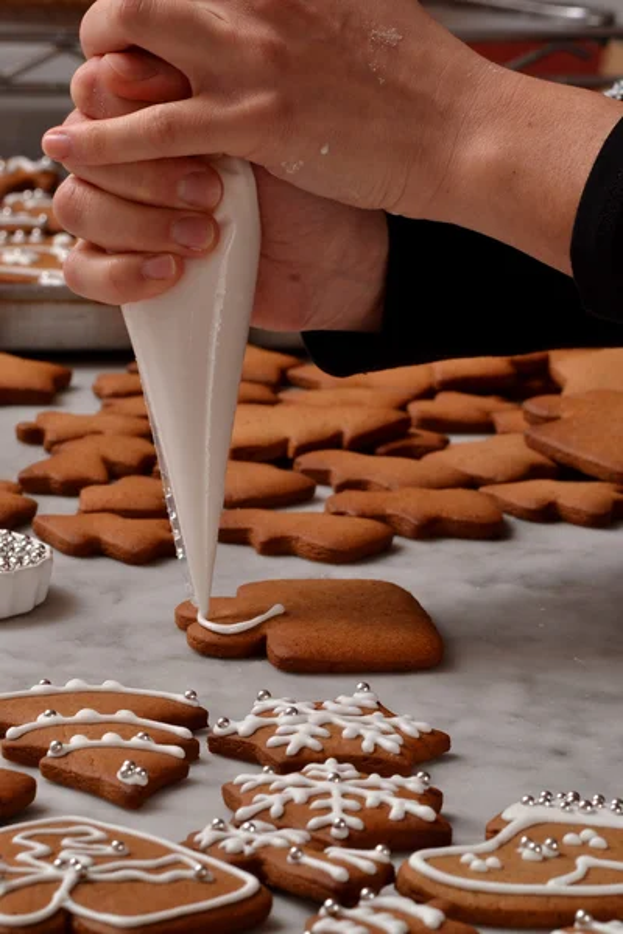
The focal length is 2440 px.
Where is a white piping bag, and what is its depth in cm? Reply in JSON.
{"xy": [201, 372], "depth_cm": 83.5}
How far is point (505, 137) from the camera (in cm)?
81.8
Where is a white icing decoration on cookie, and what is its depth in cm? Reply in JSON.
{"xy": [321, 721], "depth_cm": 78.8}
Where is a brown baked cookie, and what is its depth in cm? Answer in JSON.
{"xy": [316, 626], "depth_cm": 85.9}
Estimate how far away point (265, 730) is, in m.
0.785
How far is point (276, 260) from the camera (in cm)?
93.8
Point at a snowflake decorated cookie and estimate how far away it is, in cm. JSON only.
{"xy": [327, 735], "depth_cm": 77.9}
